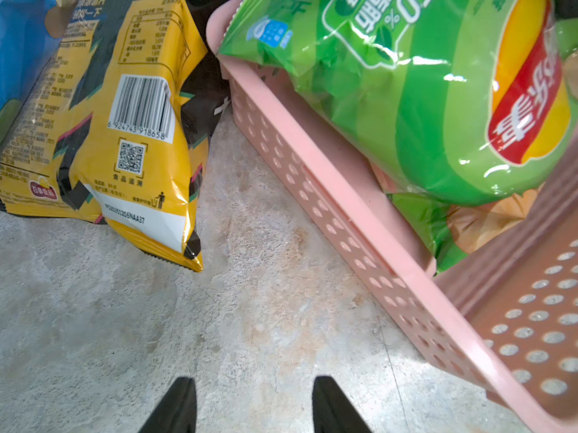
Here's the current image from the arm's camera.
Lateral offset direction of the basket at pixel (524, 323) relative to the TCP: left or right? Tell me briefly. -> Right, that's it.
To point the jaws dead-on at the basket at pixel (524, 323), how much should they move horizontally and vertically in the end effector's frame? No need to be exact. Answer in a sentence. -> It's 17 cm to the right and 3 cm down in the gripper's frame.
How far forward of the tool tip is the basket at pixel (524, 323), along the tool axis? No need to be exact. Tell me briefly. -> Around 7 cm to go.
